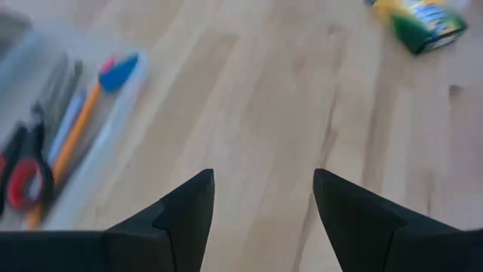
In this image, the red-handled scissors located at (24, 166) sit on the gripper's left.
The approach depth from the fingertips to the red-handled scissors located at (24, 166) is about 0.10 metres.
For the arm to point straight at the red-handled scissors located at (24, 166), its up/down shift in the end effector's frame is 0.04 metres down.
